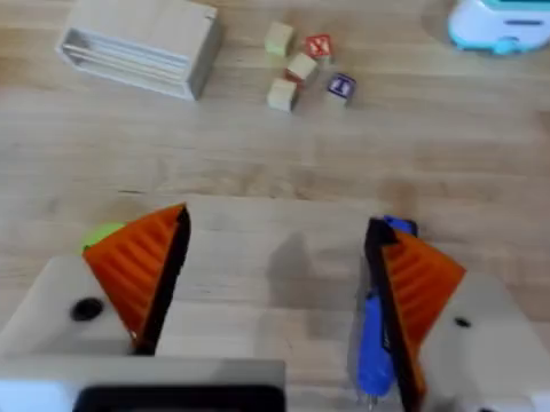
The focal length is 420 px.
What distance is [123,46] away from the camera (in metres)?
0.542

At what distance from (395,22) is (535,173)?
10.67 inches

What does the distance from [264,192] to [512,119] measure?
0.335 metres

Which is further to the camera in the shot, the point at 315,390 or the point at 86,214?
the point at 86,214

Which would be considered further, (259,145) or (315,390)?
(259,145)

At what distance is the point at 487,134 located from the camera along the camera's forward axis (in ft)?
1.777

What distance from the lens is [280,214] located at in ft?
1.746

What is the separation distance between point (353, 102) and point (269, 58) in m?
0.130

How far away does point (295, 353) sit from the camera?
19.75 inches

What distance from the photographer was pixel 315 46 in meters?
0.541

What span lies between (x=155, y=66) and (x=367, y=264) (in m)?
0.375

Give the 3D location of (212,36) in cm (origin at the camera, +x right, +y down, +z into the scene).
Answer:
(-8.1, -22.2, 54.2)

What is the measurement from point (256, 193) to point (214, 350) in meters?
0.199

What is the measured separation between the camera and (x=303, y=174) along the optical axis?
54.0cm

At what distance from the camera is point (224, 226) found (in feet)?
1.746

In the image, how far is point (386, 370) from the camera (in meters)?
0.454

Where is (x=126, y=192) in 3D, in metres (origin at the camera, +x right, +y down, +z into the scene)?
(-0.194, -0.017, 0.545)

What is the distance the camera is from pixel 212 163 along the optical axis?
0.548m

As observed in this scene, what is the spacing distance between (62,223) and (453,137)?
0.517 meters

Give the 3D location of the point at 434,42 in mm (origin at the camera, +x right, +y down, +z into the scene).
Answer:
(217, -222, 568)

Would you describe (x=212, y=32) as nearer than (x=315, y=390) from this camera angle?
No
